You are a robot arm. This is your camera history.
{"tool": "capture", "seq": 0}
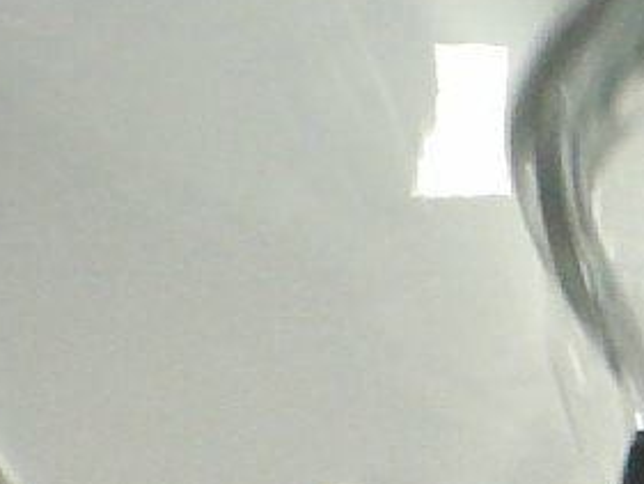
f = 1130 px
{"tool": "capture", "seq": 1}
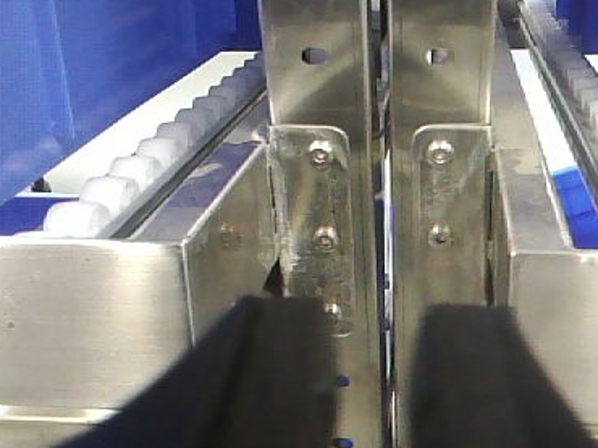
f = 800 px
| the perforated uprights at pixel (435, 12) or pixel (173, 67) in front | The perforated uprights at pixel (435, 12). |
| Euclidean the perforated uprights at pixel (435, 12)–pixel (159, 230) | 15.4 cm. |
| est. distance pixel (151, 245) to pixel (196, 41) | 34.8 cm. |
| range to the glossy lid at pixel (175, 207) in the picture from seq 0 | 13.6 cm. |
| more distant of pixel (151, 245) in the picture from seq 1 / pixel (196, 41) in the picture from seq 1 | Pixel (196, 41) in the picture from seq 1. |
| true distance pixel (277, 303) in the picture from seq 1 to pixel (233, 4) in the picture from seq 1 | 58.2 cm. |
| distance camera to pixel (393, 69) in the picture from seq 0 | 17.6 cm. |
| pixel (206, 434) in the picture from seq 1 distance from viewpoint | 7.5 cm. |
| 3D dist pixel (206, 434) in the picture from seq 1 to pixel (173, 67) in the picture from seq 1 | 50.9 cm. |
